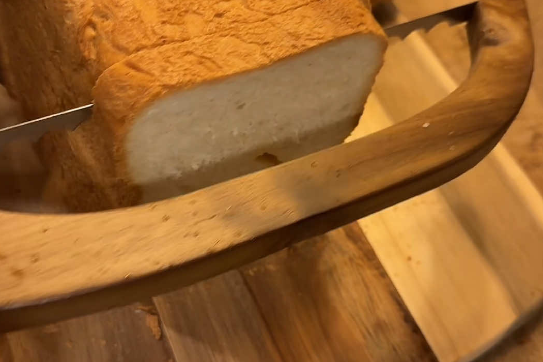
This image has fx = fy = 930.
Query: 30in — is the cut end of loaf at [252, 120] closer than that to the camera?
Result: Yes.
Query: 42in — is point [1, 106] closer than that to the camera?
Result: Yes.
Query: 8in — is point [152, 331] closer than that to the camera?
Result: No.
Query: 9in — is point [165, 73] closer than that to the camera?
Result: No.
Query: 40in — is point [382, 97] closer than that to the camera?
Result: Yes.
